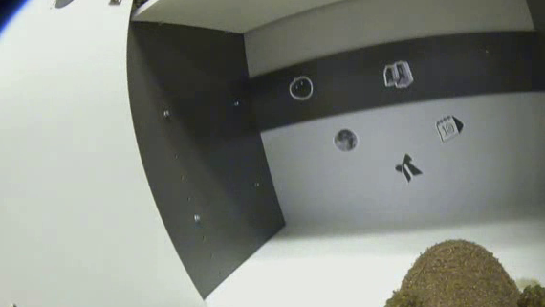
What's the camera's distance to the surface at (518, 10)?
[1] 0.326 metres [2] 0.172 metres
1
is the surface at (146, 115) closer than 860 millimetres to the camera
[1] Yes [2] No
1
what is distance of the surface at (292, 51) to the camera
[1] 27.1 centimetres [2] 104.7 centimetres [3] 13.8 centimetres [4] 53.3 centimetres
4
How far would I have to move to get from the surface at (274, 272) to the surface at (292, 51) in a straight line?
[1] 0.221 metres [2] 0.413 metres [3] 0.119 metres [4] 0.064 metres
2
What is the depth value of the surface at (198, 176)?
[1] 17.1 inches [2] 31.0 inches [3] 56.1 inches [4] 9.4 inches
1
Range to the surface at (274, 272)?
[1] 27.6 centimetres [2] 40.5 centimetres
2
